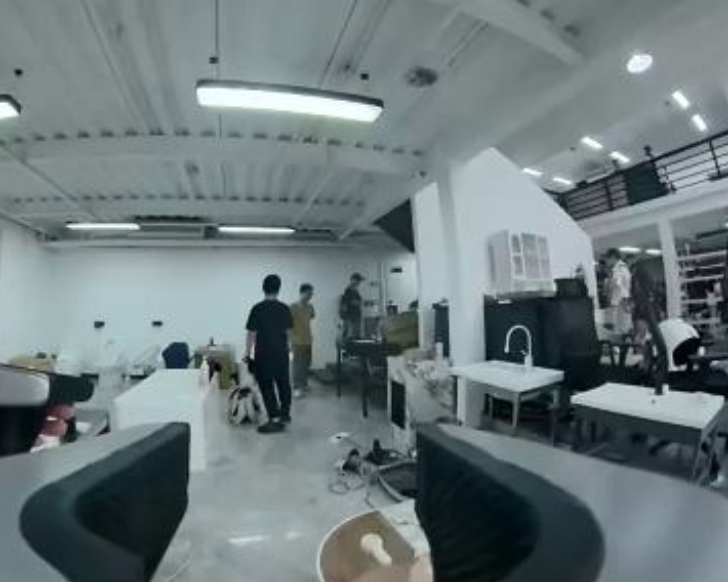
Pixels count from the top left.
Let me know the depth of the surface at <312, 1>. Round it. 1.3 m
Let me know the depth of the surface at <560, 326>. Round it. 2.3 m
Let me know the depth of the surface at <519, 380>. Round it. 2.1 m
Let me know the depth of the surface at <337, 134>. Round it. 2.7 m
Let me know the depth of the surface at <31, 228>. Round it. 3.4 m
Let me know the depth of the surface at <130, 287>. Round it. 4.5 m
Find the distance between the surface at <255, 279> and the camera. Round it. 5.4 m
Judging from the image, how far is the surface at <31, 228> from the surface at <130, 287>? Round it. 2.1 m
